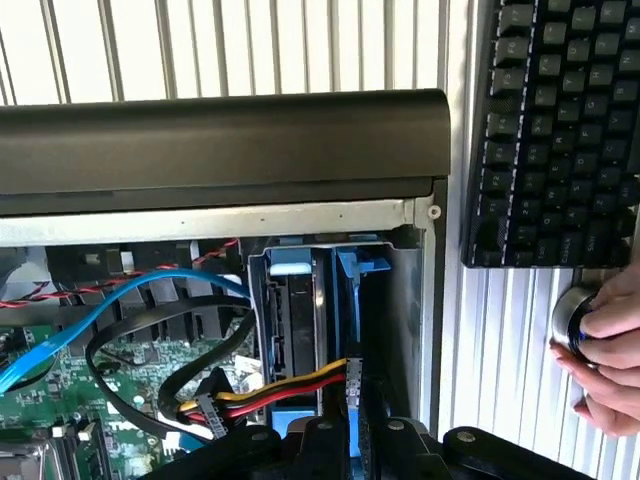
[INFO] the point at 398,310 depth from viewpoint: 20.1 centimetres
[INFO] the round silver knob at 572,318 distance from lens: 32.1 centimetres
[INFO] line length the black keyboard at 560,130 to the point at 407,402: 21.4 centimetres
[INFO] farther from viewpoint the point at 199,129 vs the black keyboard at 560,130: The black keyboard at 560,130
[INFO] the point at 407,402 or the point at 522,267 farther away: The point at 522,267
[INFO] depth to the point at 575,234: 28.9 centimetres
